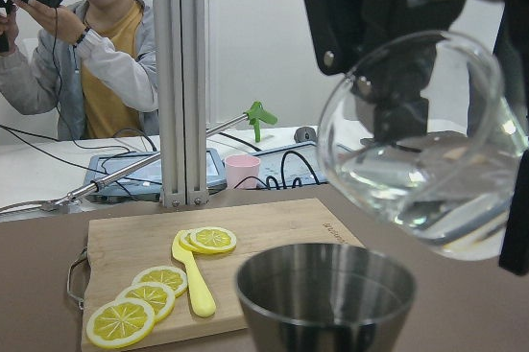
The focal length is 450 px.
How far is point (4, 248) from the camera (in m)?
0.545
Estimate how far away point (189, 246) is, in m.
0.524
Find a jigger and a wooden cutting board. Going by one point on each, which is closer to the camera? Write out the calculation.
Jigger: at (325, 306), depth ≈ 14.1 cm
Wooden cutting board: at (130, 244), depth ≈ 53.8 cm
Comparison: 14.1 < 53.8
Answer: jigger
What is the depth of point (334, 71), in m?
0.183
